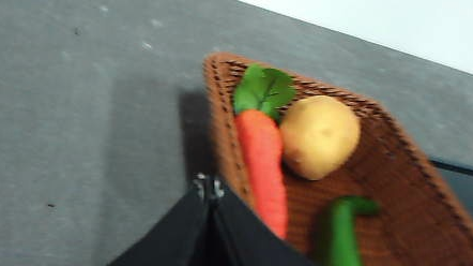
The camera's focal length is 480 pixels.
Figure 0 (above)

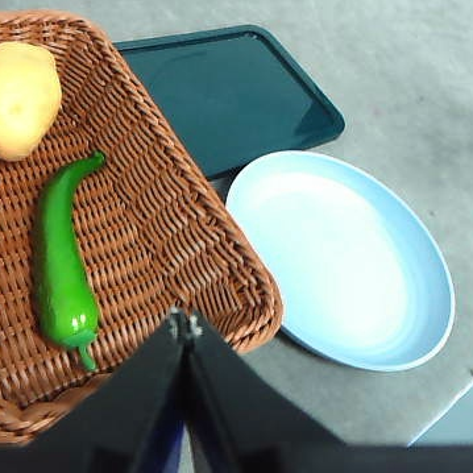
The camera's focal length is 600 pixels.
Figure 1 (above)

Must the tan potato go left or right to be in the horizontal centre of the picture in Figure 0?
Left.
